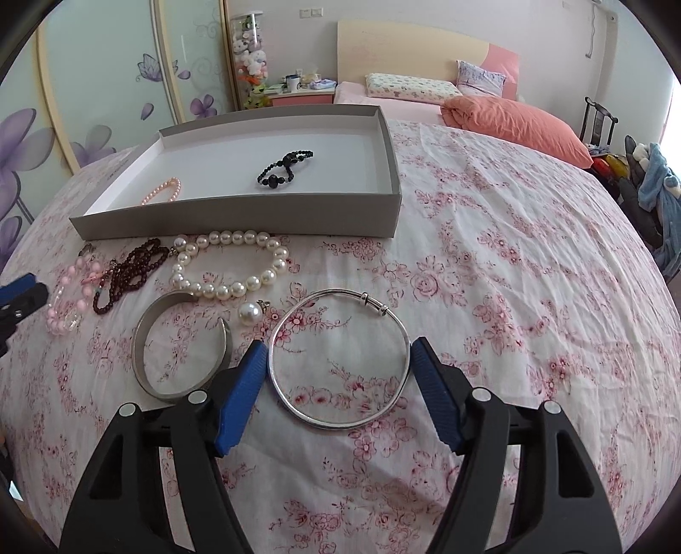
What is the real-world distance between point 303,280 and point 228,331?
5.2 cm

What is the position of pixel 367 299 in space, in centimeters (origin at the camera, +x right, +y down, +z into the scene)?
(1.5, 1.2, 14.0)

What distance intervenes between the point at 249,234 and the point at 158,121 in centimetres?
149.9

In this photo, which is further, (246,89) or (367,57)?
(246,89)

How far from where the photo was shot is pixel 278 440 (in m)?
0.10

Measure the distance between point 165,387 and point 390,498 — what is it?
0.12 metres

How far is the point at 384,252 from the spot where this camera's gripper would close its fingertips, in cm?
6.8

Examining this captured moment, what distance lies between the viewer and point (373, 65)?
4.907 ft

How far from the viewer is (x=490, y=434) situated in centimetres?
5.3

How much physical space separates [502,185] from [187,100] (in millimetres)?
1775

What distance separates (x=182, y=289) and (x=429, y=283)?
0.15 m

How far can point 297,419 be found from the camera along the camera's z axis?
0.10m

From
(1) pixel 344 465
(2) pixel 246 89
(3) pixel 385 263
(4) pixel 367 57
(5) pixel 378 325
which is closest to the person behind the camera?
(1) pixel 344 465

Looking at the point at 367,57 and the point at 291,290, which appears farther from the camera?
the point at 367,57

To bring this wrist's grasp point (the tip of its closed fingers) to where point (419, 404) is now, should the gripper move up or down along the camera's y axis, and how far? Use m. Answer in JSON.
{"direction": "down", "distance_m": 0.022}

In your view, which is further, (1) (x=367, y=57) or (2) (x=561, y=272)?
(1) (x=367, y=57)

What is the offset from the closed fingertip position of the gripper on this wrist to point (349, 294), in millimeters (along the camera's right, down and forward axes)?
(4, -27, 14)

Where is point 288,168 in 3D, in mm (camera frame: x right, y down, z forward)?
(-46, -97, 220)

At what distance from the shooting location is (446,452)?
0.295ft

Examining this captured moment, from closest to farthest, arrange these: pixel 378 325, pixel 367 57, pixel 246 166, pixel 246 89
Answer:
pixel 378 325 → pixel 246 166 → pixel 367 57 → pixel 246 89

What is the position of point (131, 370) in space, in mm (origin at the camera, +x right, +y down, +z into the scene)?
(-122, 55, 110)

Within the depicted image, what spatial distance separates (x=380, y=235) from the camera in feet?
0.55

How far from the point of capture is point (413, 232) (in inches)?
6.89

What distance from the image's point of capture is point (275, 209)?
152 mm

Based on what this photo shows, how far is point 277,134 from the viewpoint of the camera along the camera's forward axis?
282mm

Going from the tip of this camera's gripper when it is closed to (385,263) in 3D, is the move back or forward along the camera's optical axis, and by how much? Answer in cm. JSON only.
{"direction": "forward", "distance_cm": 2.9}

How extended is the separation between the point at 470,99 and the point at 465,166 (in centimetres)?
102.4
